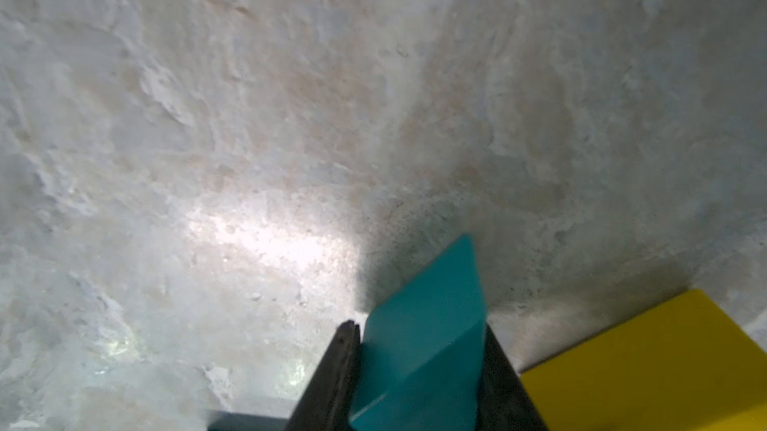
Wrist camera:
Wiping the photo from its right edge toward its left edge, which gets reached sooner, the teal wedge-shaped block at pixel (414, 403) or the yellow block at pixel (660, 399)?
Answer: The yellow block
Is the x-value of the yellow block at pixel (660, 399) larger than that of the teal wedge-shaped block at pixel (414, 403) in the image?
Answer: Yes
